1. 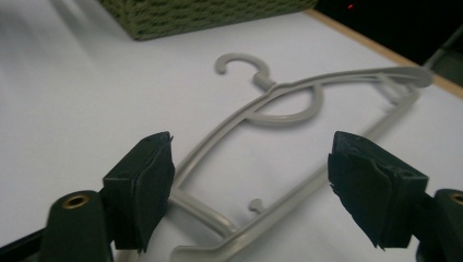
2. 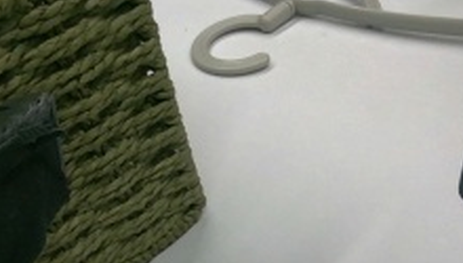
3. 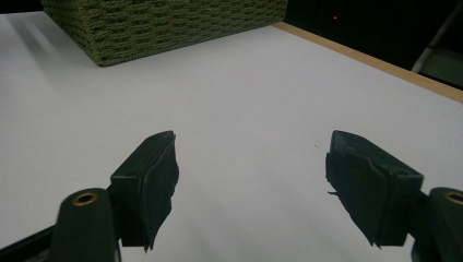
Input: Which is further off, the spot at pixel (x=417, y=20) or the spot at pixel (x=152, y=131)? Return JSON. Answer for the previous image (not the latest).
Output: {"value": "spot at pixel (x=417, y=20)"}
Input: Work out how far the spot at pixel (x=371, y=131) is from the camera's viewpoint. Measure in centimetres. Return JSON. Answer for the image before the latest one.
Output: {"value_cm": 22.9}
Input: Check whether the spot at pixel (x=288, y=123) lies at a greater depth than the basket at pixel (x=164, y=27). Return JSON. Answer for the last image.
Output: {"value": false}
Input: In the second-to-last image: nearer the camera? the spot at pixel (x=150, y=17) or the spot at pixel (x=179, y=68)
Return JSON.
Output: {"value": "spot at pixel (x=150, y=17)"}
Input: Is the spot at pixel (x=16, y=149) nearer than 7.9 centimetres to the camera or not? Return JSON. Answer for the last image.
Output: {"value": false}
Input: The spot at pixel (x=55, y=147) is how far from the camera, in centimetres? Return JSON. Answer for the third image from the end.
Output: {"value_cm": 17.6}
